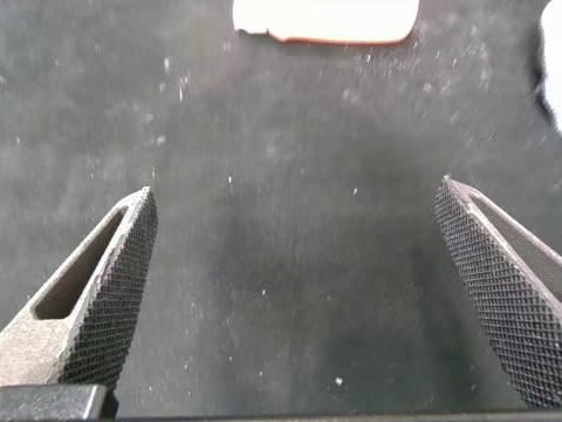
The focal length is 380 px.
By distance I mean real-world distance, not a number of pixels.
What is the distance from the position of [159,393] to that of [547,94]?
0.271 meters

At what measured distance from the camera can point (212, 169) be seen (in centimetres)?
22.1

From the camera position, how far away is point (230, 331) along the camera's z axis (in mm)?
188

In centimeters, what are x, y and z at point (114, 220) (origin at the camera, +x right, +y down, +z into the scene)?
(-4.6, 0.3, 10.1)

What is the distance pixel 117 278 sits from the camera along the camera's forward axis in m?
0.090

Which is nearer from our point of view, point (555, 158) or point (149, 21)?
point (555, 158)

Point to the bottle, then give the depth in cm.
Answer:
(326,19), 23.8 cm

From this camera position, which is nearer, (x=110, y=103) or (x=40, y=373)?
(x=40, y=373)

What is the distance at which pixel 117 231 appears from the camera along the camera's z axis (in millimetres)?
97

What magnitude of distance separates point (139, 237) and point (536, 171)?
22.5cm

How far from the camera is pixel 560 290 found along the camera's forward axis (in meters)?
0.085

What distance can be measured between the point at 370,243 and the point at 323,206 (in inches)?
1.27

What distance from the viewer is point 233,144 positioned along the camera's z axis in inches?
8.93

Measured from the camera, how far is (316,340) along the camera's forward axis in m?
0.187

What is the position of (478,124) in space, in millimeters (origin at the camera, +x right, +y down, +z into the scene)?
(121, -53, 236)

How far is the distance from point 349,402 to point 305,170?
12.3 cm

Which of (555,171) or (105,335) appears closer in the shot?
(105,335)

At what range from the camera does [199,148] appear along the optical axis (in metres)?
0.226
